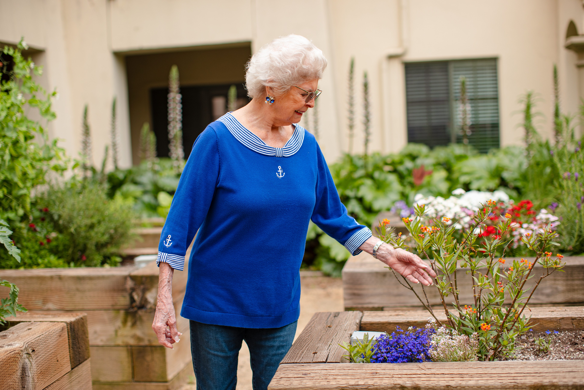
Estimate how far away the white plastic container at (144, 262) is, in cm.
319.5
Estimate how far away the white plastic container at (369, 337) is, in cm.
175.0
